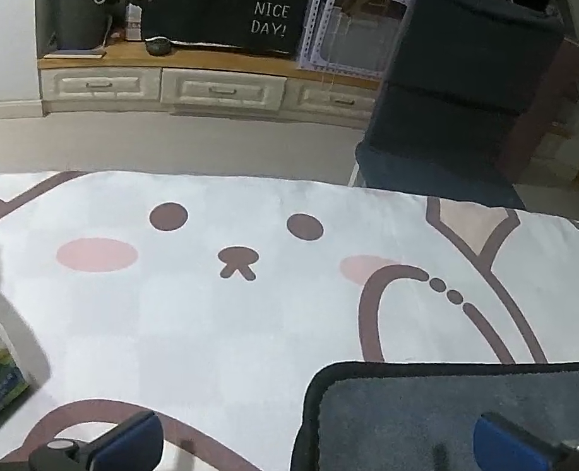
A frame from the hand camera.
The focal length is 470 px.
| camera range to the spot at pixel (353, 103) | 1.84 metres |
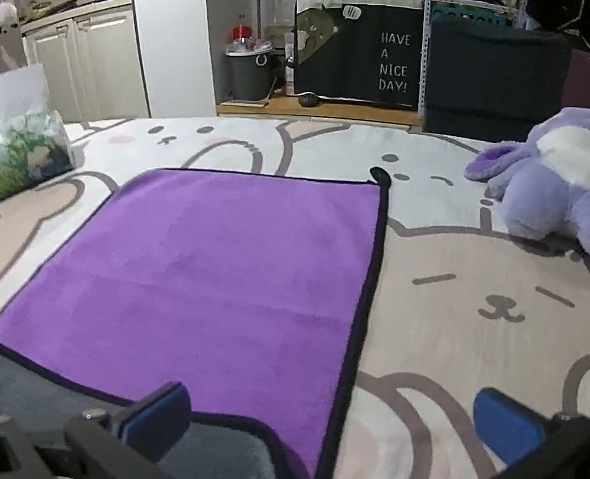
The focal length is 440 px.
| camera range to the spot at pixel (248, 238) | 0.36 metres |
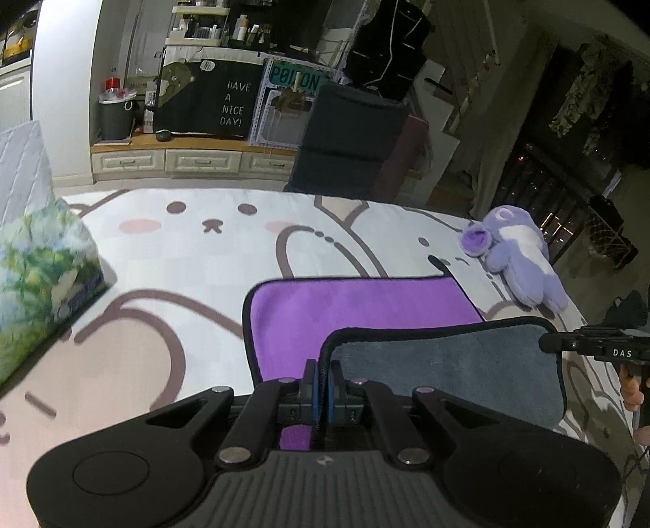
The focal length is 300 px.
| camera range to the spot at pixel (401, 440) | 0.07 metres |
